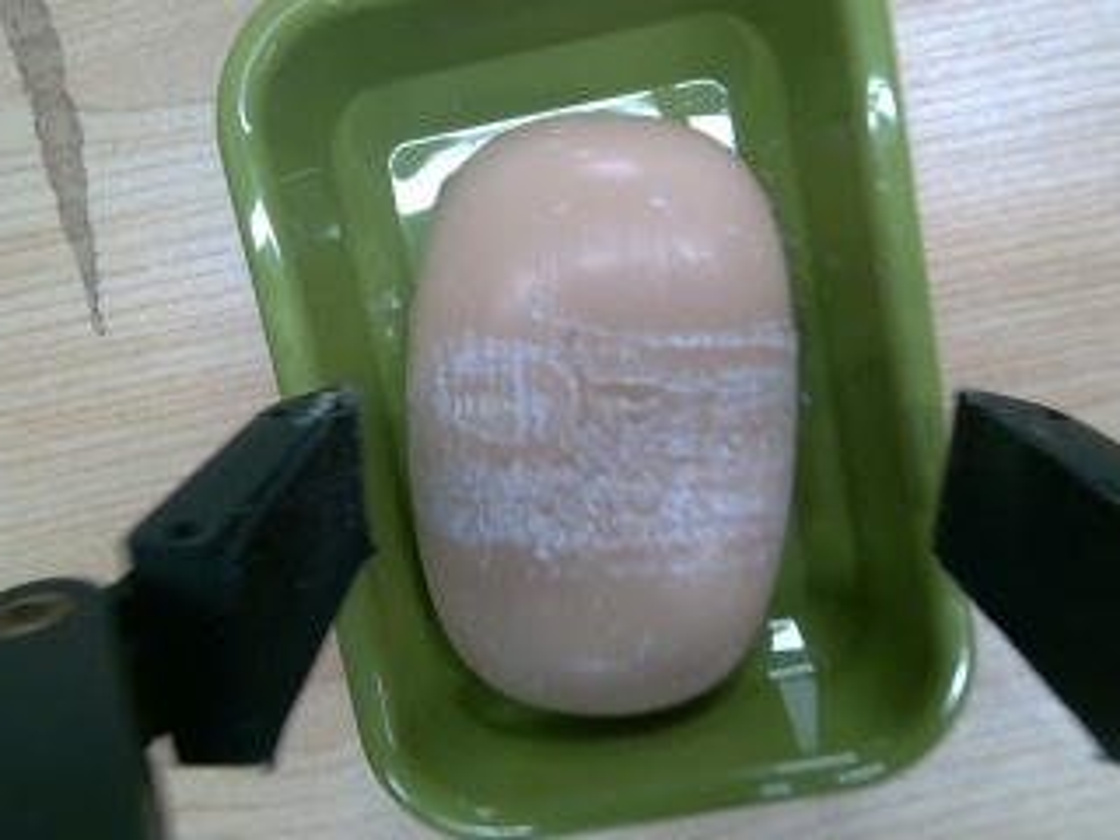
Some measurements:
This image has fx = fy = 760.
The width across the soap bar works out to 5.4 cm.
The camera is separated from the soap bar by 10.2 cm.
